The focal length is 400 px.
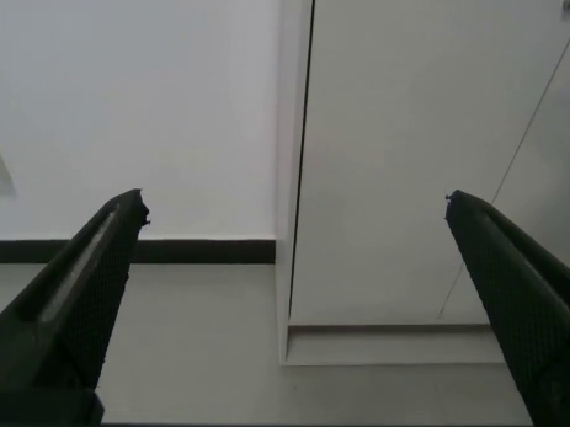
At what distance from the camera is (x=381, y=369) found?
2.604ft

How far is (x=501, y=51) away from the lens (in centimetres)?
41.7

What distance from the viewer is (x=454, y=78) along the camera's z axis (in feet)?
1.41

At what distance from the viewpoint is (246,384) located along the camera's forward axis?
2.415ft

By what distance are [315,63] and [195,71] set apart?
0.35 meters

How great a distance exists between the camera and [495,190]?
525mm

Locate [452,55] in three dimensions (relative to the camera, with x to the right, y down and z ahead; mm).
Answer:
(170, -161, 415)

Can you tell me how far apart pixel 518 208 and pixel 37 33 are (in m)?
0.78

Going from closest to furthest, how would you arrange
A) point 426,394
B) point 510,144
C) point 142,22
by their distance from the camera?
point 510,144, point 142,22, point 426,394

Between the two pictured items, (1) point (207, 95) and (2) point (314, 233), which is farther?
(1) point (207, 95)

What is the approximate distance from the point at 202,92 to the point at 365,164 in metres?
0.36

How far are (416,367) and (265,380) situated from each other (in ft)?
1.00

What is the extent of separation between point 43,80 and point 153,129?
19.9 centimetres

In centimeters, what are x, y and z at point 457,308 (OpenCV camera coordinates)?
(29.6, 16.4, 69.7)

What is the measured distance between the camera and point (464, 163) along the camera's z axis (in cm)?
49.7

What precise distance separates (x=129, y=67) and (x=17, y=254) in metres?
0.52

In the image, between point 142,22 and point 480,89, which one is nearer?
point 480,89

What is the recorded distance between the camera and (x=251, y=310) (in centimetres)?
84.6

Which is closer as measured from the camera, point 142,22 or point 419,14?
point 419,14

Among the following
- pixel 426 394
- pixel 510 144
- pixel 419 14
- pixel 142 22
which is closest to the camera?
pixel 419 14

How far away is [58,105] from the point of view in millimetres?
695

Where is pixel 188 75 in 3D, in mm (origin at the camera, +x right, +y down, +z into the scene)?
(-168, -239, 685)

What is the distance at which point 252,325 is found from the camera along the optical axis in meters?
0.82
